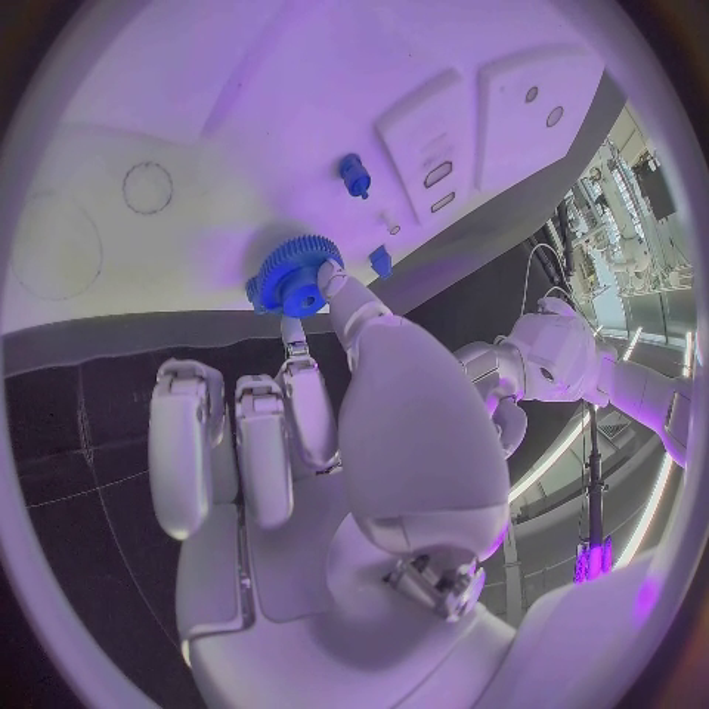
The range from the camera to the point at (464, 291) is 556 mm.
Between the point at (374, 219) and the point at (306, 167), the nearer to the camera turns out to be the point at (306, 167).
Of the point at (169, 334) and the point at (235, 256), the one farther from the camera is the point at (169, 334).
Along the camera's viewing axis, the point at (420, 237) is 207 mm out.
